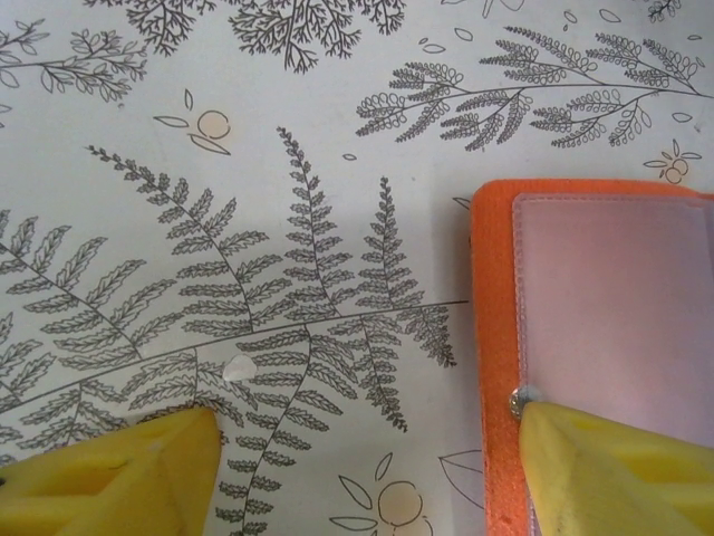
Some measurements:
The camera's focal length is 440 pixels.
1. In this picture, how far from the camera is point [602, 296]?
10.6 cm
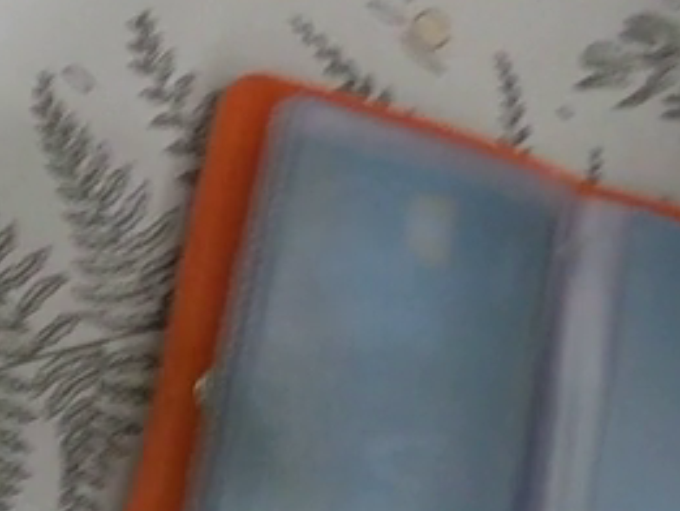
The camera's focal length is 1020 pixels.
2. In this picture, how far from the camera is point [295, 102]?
16.2 cm
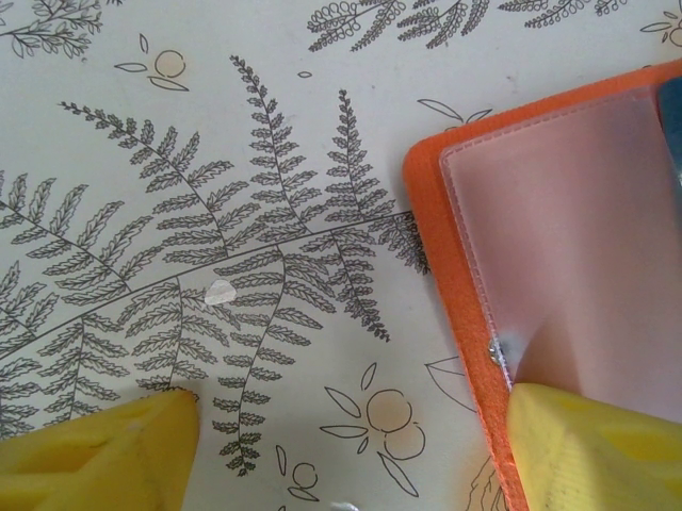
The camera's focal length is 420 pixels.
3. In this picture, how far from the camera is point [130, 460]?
6.7 cm
